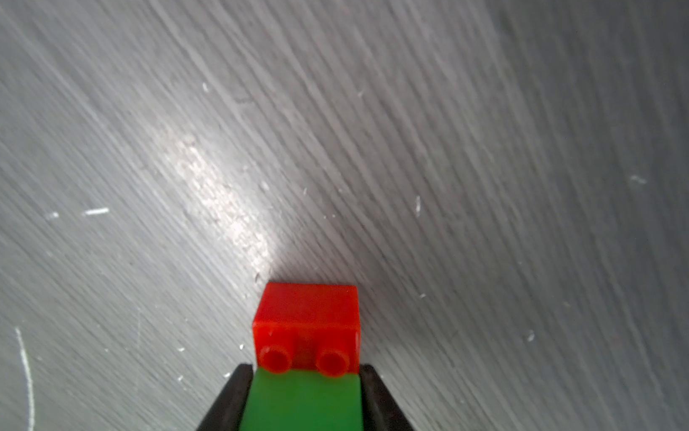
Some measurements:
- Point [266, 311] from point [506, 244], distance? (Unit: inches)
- approx 3.0 inches
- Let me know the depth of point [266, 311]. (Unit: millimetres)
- 84 millimetres from the camera.
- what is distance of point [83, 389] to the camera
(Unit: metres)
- 0.119 metres.
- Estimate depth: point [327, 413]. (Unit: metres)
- It's roughly 0.076 metres from the lens.
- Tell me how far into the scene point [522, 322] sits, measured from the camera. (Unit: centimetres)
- Estimated at 10.3 centimetres.
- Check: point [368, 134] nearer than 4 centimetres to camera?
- no
